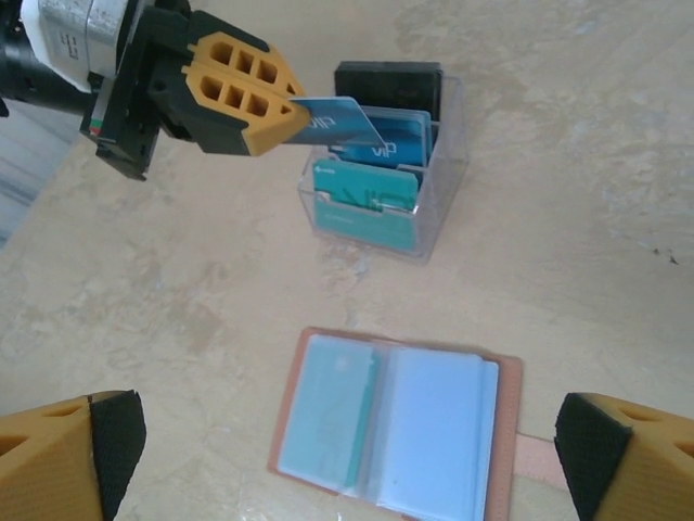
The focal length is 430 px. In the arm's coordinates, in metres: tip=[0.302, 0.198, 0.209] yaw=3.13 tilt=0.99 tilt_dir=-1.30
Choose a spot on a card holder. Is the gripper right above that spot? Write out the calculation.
Card holder: at (401, 230)
Where the gripper would land: (476, 449)
Error right in the image ≈ -0.031 m
Error up in the image ≈ 0.141 m
Image right, in the arm's axes = (cos(yaw), sin(yaw)) = (cos(3.13), sin(3.13)) = (-1.000, 0.012)
Image up, in the arm's axes = (-sin(yaw), cos(yaw)) = (-0.012, -1.000)
Move = error right × image right + error up × image up = -0.031 × (-1.000, 0.012) + 0.141 × (-0.012, -1.000) = (0.029, -0.141) m
Target = tip + move = (0.302, 0.198) + (0.029, -0.141) = (0.331, 0.057) m
Distance to move = √(0.029² + (-0.141)²) = 0.144 m
Lined up (within 0.02 m)? 0.144 ≥ 0.02, so no
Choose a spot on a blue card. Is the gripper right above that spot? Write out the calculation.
Blue card: at (341, 122)
Where the gripper would land: (476, 449)
Error right in the image ≈ -0.035 m
Error up in the image ≈ 0.161 m
Image right, in the arm's axes = (cos(yaw), sin(yaw)) = (cos(3.13), sin(3.13)) = (-1.000, 0.012)
Image up, in the arm's axes = (-sin(yaw), cos(yaw)) = (-0.012, -1.000)
Move = error right × image right + error up × image up = -0.035 × (-1.000, 0.012) + 0.161 × (-0.012, -1.000) = (0.033, -0.161) m
Target = tip + move = (0.302, 0.198) + (0.033, -0.161) = (0.335, 0.037) m
Distance to move = √(0.033² + (-0.161)²) = 0.164 m
Lined up (within 0.02 m)? 0.164 ≥ 0.02, so no
